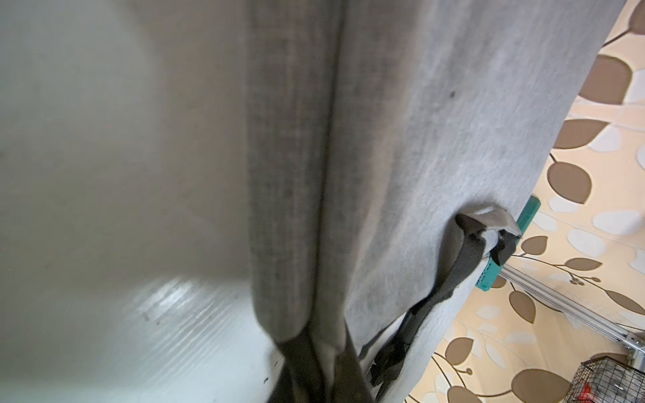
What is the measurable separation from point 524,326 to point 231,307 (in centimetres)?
101.8

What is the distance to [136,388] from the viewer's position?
80mm

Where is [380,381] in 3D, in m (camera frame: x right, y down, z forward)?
(0.081, 0.234, 0.311)

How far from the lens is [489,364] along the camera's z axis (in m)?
0.711

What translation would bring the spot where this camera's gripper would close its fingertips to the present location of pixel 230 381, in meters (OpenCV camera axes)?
(-0.046, 0.035, 0.019)

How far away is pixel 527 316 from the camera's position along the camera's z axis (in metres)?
0.752

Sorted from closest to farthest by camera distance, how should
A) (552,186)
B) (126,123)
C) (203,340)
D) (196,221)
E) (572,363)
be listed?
(126,123), (196,221), (203,340), (552,186), (572,363)

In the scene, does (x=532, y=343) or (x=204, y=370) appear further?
(x=532, y=343)

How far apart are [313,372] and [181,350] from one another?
2.11 inches

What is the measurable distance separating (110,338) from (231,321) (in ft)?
0.131

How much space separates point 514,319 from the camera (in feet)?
2.486

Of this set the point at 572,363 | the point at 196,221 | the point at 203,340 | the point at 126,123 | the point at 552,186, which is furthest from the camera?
the point at 572,363

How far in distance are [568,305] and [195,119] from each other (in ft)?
3.602

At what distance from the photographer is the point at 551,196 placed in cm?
56.1

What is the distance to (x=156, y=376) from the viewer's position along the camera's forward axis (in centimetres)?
8.3

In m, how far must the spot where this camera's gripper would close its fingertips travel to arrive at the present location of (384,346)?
0.267

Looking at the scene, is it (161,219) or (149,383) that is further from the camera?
(149,383)

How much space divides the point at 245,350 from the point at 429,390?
86.9cm

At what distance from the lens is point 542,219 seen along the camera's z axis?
24.33 inches

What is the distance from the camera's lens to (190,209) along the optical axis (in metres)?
0.066

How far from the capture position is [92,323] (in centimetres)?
6.2

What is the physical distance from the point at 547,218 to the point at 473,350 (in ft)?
1.490

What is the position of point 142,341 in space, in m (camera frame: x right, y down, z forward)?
(-0.059, 0.043, 0.074)

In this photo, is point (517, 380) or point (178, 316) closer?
point (178, 316)

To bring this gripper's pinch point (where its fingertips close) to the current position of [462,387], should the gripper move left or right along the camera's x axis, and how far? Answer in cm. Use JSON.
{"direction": "right", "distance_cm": 43.8}

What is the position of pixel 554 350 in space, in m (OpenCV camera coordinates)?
(0.714, 0.430, 0.688)

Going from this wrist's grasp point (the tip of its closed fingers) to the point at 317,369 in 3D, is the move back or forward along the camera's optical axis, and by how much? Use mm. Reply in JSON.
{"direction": "back", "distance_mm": 25}
